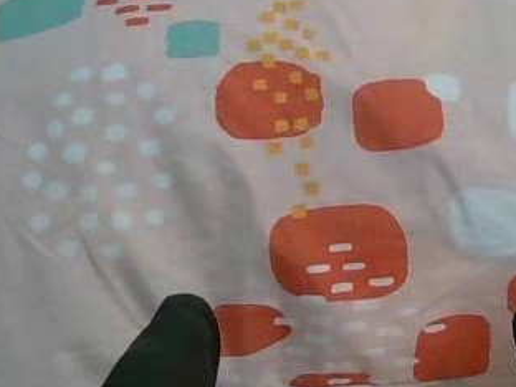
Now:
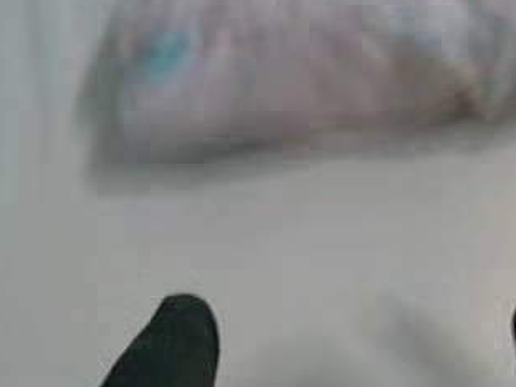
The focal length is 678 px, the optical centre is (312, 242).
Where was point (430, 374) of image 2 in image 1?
out of view
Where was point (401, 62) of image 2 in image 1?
out of view
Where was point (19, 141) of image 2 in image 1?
out of view
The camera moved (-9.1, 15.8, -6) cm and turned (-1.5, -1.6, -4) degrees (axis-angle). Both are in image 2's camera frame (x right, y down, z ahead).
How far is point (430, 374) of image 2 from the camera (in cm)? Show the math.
Same point in image 1: out of view, so can't triangulate
Depth by eye ≈ 32.7 cm
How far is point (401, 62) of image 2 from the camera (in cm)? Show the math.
Same point in image 1: out of view, so can't triangulate
Depth by eye ≈ 32.7 cm
